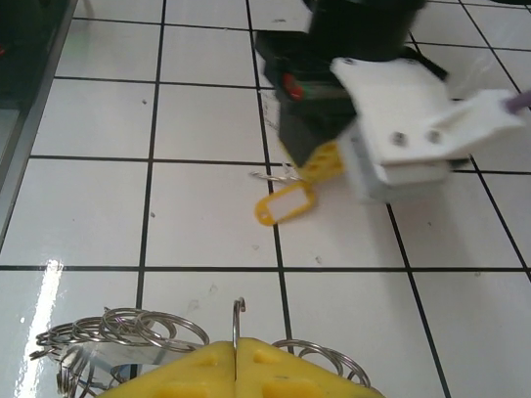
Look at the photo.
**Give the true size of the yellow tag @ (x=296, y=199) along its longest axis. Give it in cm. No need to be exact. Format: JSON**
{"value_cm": 5}

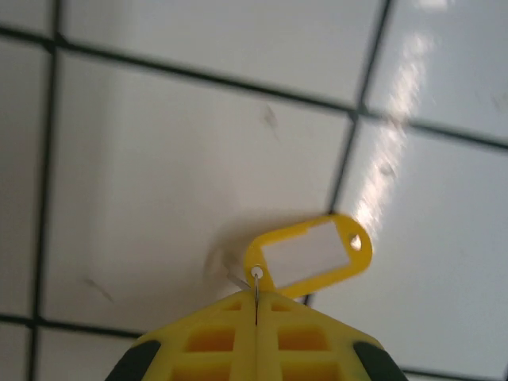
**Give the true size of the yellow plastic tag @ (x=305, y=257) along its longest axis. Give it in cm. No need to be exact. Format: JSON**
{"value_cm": 5}

